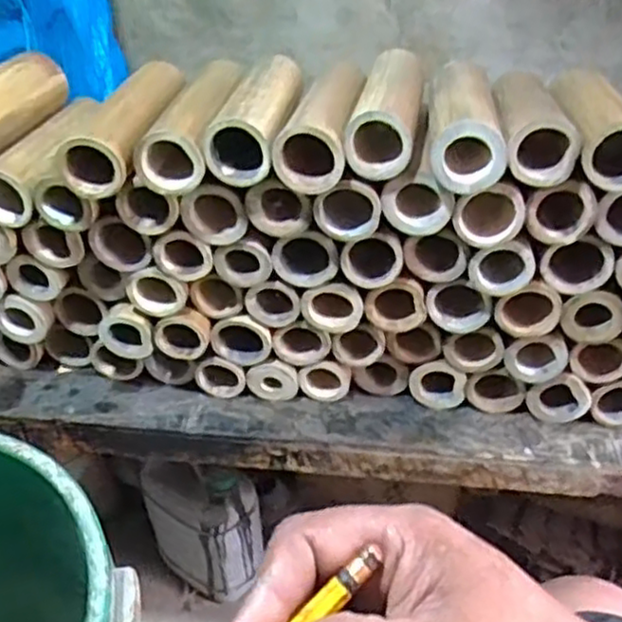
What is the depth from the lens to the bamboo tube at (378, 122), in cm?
60.4
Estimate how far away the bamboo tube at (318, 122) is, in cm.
61.4
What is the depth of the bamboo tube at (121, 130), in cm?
62.4
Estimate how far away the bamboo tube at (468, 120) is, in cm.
59.9
